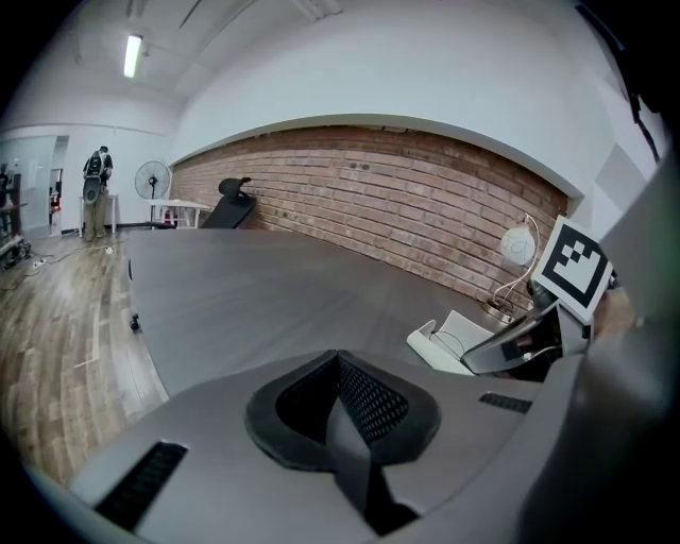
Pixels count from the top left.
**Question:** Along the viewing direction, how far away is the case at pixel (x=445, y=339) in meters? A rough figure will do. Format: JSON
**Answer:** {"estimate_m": 0.23}

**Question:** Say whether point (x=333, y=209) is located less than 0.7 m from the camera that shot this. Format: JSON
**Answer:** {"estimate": false}

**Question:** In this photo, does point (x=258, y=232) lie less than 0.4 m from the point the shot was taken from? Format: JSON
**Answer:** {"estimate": false}

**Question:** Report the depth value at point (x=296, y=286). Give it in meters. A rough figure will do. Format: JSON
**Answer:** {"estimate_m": 0.29}

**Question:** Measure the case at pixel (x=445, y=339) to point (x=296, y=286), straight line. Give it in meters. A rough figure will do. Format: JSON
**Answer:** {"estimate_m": 0.28}

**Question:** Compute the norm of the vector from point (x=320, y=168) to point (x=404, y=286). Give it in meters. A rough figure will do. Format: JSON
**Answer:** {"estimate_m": 0.81}

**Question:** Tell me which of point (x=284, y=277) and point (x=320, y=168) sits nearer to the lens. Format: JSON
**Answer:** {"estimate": "point (x=284, y=277)"}

